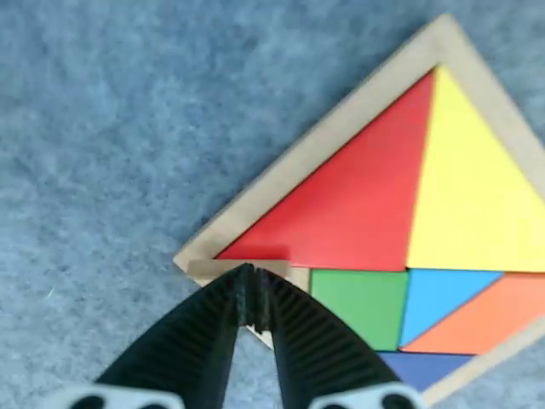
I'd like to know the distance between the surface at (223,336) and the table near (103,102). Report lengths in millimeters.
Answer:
86mm
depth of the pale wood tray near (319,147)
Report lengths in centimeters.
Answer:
12.4cm
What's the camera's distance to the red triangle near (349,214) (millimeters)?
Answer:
131mm
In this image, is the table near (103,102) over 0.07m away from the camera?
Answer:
yes
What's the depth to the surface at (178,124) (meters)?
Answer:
0.130m
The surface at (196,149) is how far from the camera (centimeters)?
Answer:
13.3cm
